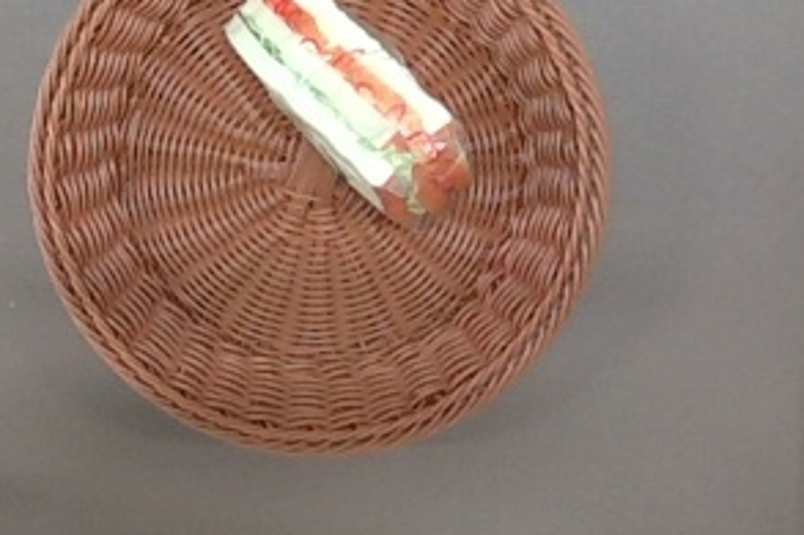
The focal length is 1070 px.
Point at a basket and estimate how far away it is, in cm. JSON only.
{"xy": [166, 272], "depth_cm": 59.3}
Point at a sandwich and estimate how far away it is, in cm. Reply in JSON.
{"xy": [347, 91], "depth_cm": 47.9}
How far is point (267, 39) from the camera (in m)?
0.526
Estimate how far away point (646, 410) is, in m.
0.613
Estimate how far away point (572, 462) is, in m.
0.620
